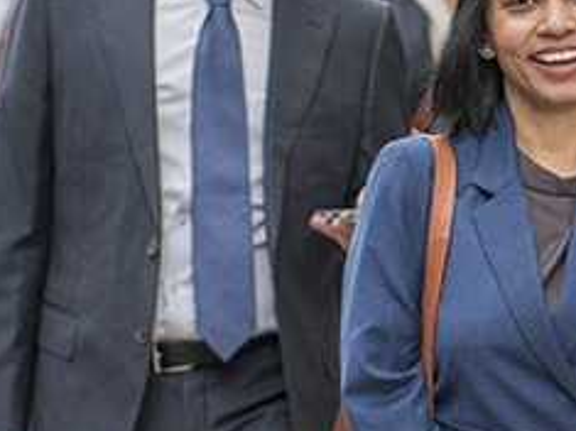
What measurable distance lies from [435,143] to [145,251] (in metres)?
0.90

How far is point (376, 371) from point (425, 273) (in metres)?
0.17

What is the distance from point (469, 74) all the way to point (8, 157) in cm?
115

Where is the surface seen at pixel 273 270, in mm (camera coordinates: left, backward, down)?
(26, -5536, 98)

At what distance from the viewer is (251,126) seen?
5628 mm

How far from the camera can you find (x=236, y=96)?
5.62 metres

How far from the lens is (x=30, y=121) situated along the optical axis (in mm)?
5635

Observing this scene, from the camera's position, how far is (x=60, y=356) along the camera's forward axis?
18.3 feet

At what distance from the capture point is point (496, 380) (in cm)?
461

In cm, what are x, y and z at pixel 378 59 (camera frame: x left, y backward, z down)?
(-17, -580, -29)

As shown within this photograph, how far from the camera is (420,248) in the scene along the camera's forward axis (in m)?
4.67

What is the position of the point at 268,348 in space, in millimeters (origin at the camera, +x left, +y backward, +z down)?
(35, -5585, 241)

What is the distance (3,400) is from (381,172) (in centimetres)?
116

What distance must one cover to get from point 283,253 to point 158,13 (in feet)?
1.69

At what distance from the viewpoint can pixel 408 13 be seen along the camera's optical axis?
24.5 feet

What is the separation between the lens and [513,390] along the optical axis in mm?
4602

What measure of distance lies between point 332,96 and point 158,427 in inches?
27.1

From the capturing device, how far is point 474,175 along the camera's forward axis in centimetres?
471
